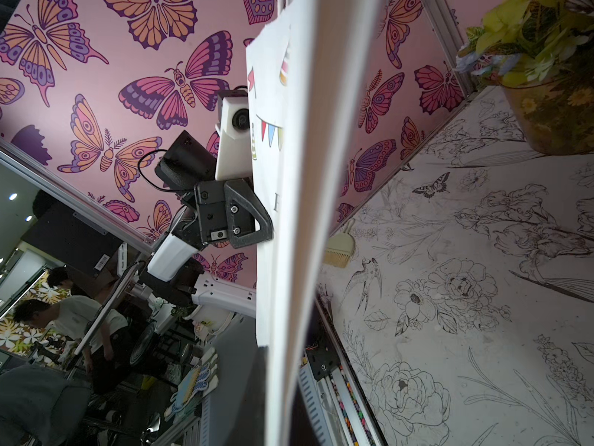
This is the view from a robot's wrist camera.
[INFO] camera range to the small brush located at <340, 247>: 78.4 cm.
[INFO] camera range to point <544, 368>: 38.0 cm.
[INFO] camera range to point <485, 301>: 46.8 cm.
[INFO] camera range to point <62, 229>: 71.0 cm.
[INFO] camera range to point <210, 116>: 66.4 cm.
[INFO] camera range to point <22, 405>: 161.5 cm.
